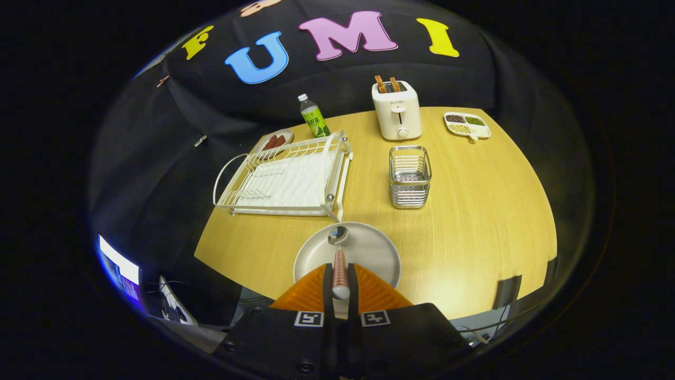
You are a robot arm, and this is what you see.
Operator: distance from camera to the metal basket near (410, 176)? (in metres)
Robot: The estimated depth of the metal basket near (410, 176) from the camera is 0.37 m.
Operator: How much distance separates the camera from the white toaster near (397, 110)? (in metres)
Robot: The white toaster near (397, 110) has a depth from the camera of 0.37 m.
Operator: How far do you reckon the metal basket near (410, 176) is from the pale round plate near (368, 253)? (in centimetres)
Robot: The metal basket near (410, 176) and the pale round plate near (368, 253) sit about 21 cm from each other.
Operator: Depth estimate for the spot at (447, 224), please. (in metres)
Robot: Relative to the camera, the spot at (447, 224) sits at a depth of 0.28 m.
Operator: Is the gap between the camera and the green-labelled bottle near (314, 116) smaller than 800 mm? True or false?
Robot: true
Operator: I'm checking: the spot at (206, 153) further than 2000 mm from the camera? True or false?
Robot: false
